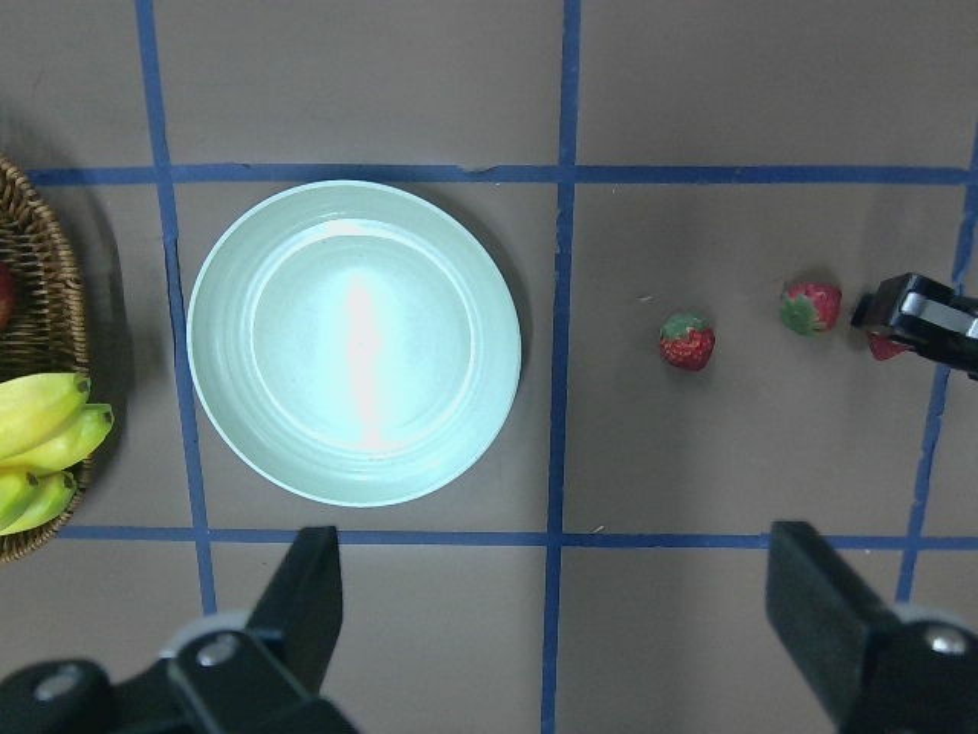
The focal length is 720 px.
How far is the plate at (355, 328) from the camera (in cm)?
42.7
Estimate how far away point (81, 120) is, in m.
0.41
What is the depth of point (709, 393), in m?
0.45
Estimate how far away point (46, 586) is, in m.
0.50
